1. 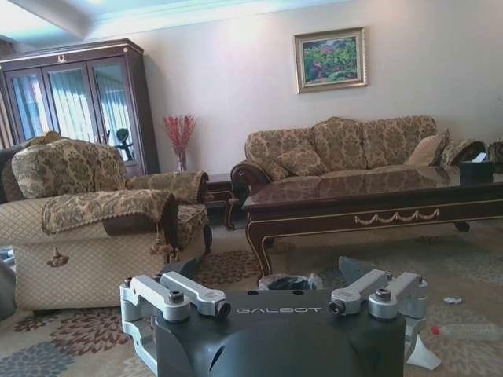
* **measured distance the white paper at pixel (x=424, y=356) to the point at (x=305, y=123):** 2.88 m
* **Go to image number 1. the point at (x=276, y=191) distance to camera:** 2.05 m
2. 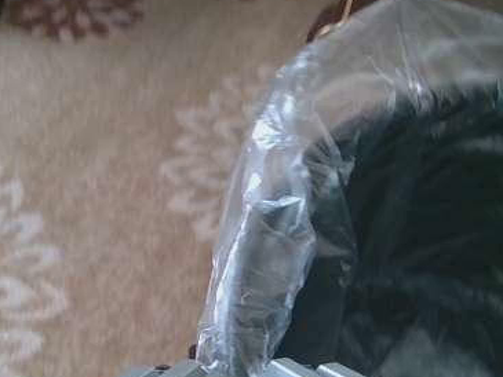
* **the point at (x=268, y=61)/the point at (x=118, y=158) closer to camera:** the point at (x=118, y=158)
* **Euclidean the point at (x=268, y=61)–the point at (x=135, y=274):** 0.40 m
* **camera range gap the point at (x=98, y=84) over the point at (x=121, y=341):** 0.23 m
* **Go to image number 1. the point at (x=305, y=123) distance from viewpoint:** 3.61 m
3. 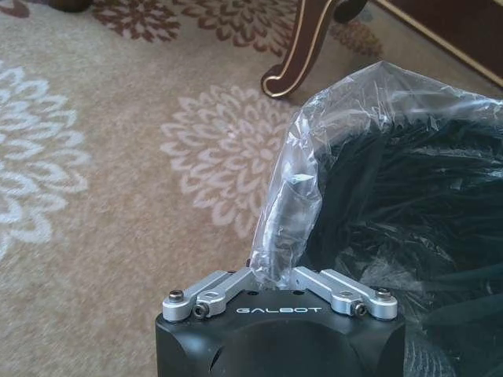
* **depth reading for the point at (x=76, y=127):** 0.55 m
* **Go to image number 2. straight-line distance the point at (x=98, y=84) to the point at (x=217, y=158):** 0.20 m
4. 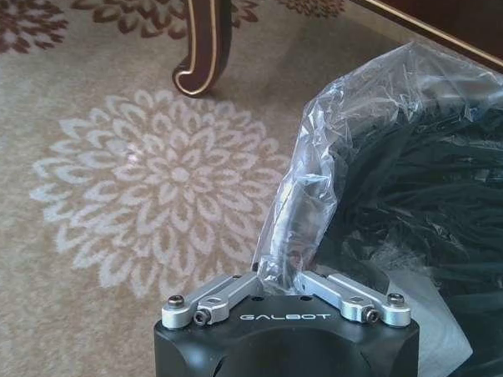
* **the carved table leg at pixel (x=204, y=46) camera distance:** 0.59 m
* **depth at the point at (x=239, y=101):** 0.72 m
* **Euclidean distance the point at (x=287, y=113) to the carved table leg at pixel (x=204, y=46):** 0.24 m
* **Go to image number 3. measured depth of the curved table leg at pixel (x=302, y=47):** 0.69 m
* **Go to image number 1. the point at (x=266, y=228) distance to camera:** 1.73 m
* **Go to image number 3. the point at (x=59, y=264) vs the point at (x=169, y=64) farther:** the point at (x=169, y=64)
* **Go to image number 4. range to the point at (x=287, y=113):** 0.74 m
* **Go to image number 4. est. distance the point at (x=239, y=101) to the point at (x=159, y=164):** 0.24 m
